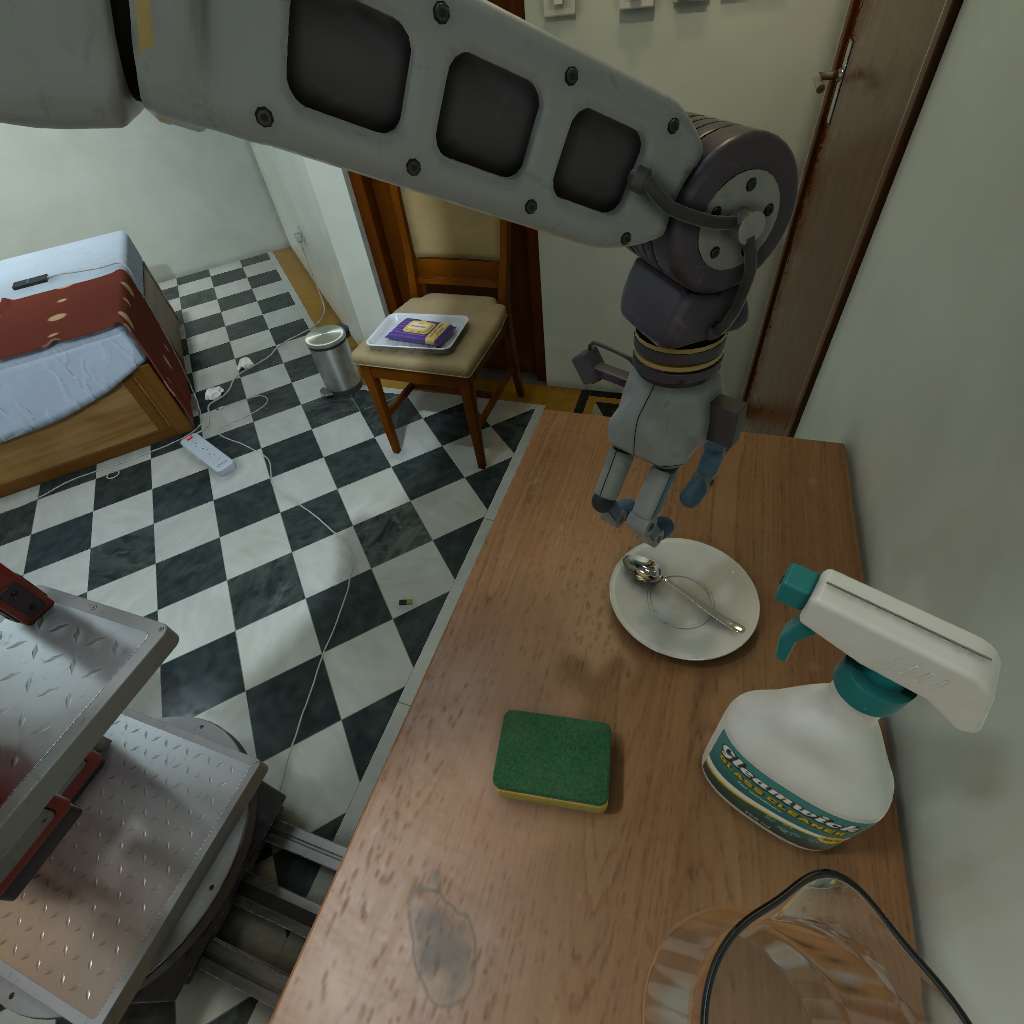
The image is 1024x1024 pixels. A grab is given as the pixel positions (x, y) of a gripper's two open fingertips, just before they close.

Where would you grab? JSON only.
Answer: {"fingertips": [[547, 819], [559, 713]]}

